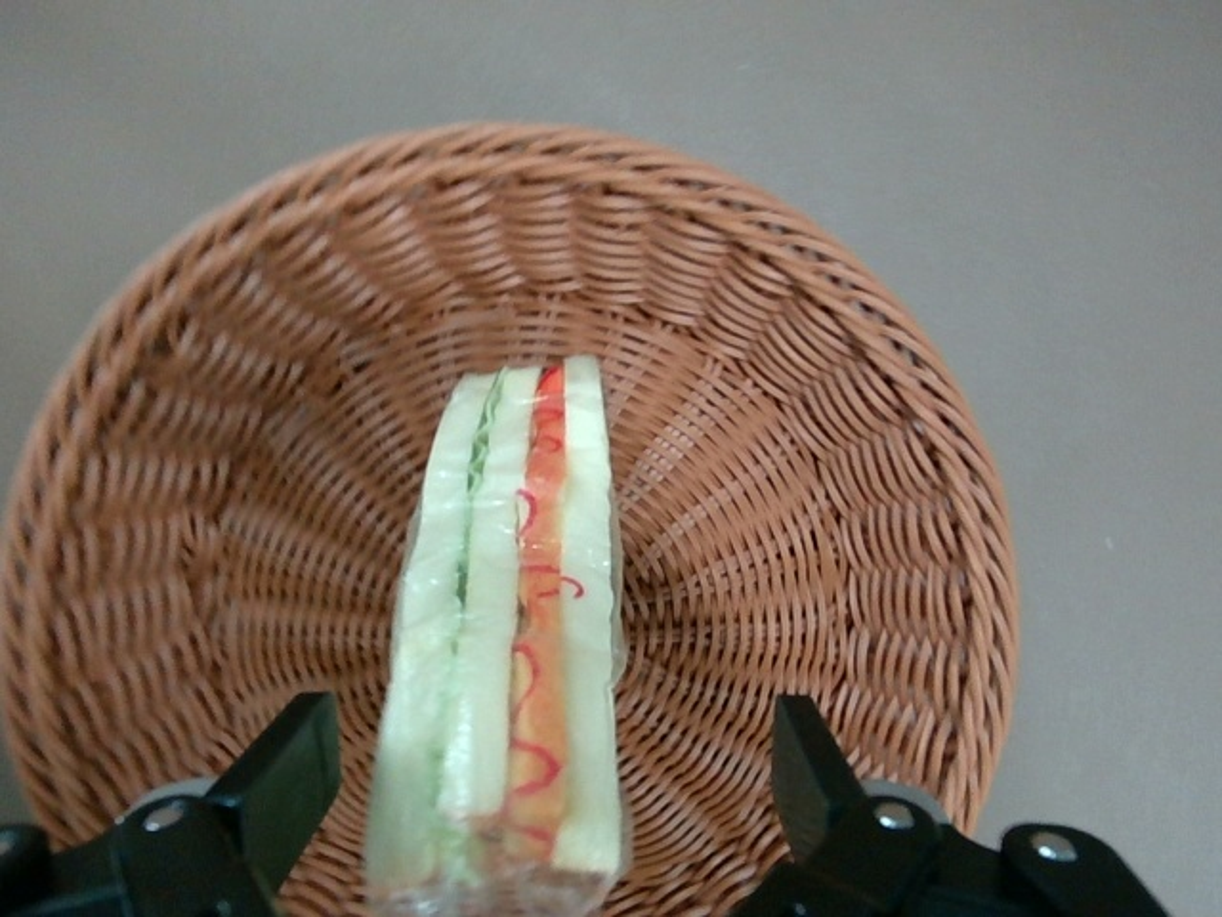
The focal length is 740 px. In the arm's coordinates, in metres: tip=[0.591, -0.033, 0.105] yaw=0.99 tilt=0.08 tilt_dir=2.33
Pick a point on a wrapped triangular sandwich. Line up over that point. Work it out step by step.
Wrapped triangular sandwich: at (514, 631)
Where the gripper would land: (561, 705)
Error right in the picture ≈ -0.010 m
Error up in the picture ≈ 0.017 m
Picture right, in the arm's axes = (cos(yaw), sin(yaw)) = (cos(0.99), sin(0.99)) = (0.549, 0.836)
Picture up, in the arm's axes = (-sin(yaw), cos(yaw)) = (-0.836, 0.549)
Move = error right × picture right + error up × picture up = -0.010 × (0.549, 0.836) + 0.017 × (-0.836, 0.549) = (-0.020, 0.001) m
Goal = tip + move = (0.591, -0.033) + (-0.020, 0.001) = (0.571, -0.032) m
Distance to move = √((-0.020)² + 0.001²) = 0.02002 m
Lined up already (within 0.02 m)? 0.02002 ≥ 0.02, so no
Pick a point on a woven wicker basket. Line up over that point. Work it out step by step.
Woven wicker basket: at (800, 440)
Where the gripper would land: (561, 705)
Error right in the picture ≈ 0.077 m
Error up in the picture ≈ 0.053 m
Picture right, in the arm's axes = (cos(yaw), sin(yaw)) = (cos(0.99), sin(0.99)) = (0.549, 0.836)
Picture up, in the arm's axes = (-sin(yaw), cos(yaw)) = (-0.836, 0.549)
Move = error right × picture right + error up × picture up = 0.077 × (0.549, 0.836) + 0.053 × (-0.836, 0.549) = (-0.002, 0.093) m
Goal = tip + move = (0.591, -0.033) + (-0.002, 0.093) = (0.589, 0.060) m
Distance to move = √((-0.002)² + 0.093²) = 0.093 m
Lined up already (within 0.02 m)? 0.093 ≥ 0.02, so no
